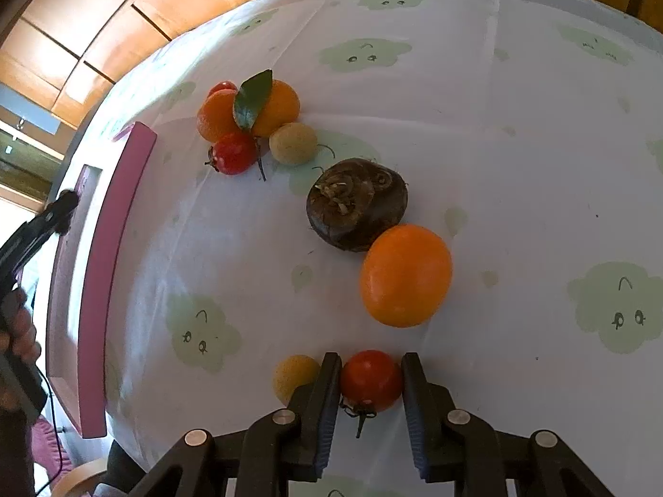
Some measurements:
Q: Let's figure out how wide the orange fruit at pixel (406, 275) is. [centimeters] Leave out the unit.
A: 3.3
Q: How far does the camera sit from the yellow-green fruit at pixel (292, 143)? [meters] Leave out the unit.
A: 0.136
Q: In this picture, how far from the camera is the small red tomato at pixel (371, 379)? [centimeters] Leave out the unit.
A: 10.4
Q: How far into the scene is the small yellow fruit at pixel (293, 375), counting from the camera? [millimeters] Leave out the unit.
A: 116
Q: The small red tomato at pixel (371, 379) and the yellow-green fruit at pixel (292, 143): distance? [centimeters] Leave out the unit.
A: 11.9
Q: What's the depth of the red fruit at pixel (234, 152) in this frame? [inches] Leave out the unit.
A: 5.7
